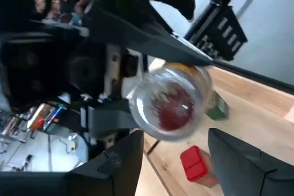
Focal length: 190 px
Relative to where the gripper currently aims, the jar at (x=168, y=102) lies 0.6 cm left and 2.2 cm up.
